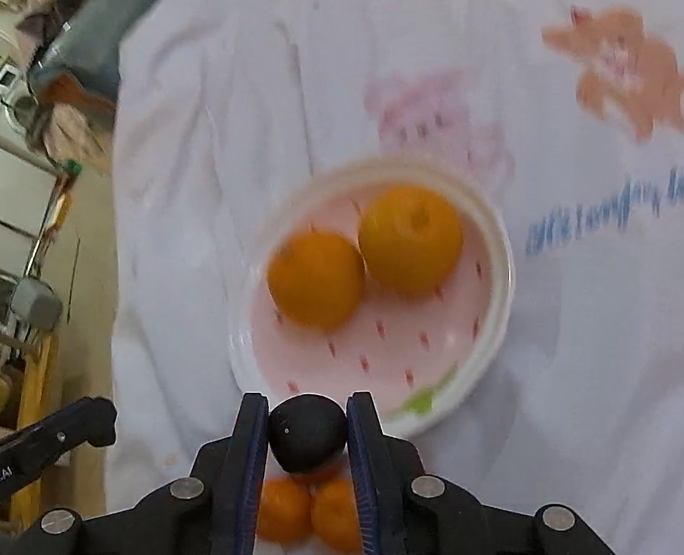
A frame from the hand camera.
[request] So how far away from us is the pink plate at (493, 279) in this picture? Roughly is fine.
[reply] 0.23 meters
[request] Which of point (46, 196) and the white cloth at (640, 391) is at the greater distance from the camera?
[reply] Point (46, 196)
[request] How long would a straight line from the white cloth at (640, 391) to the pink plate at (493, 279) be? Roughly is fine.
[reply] 0.10 meters
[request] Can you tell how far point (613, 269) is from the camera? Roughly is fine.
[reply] 0.20 meters
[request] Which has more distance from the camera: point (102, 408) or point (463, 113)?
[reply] Point (463, 113)
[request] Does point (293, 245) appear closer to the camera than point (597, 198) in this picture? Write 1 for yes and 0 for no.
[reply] 0
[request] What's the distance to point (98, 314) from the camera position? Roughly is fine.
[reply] 1.42 meters
